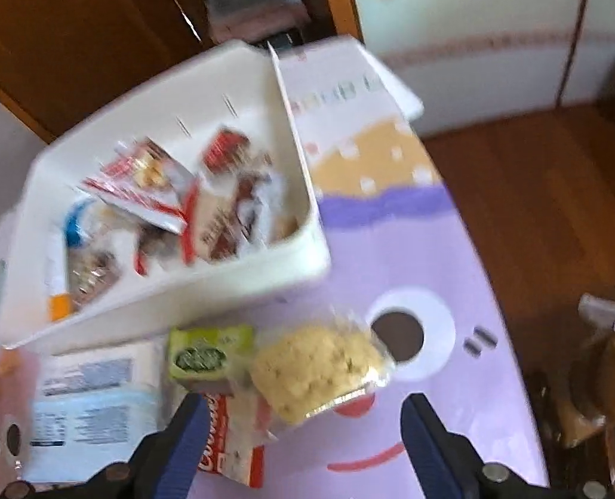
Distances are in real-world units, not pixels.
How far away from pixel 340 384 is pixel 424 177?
184 mm

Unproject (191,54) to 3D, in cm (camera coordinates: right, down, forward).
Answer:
(-43.6, -77.4, 122.4)

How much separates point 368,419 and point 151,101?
367 millimetres

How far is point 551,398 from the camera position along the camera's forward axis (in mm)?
363

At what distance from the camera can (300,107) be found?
0.374 meters

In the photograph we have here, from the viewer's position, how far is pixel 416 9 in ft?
2.353

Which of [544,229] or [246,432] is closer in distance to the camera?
[246,432]

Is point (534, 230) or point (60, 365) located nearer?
point (60, 365)

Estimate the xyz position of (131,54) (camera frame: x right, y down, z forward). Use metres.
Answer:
(-0.654, -0.774, 1.137)

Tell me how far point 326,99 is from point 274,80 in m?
0.059

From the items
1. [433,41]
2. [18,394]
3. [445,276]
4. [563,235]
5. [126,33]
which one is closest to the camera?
[445,276]

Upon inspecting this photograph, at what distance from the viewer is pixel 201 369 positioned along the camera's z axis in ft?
0.829

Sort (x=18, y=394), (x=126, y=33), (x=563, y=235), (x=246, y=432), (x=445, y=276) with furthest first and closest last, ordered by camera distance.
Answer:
(x=126, y=33), (x=563, y=235), (x=18, y=394), (x=445, y=276), (x=246, y=432)

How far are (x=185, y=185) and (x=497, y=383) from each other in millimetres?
293

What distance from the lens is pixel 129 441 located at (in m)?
0.208

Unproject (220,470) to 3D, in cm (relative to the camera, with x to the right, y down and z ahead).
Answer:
(-6.1, 15.2, 21.5)

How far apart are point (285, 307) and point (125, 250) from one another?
0.192 metres

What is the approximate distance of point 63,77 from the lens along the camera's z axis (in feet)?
3.636

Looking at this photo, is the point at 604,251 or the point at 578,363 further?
the point at 604,251

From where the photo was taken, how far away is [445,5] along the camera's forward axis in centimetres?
71.2

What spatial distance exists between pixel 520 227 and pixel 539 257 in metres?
0.106

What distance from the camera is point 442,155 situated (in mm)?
1101

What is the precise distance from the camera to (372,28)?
756 millimetres
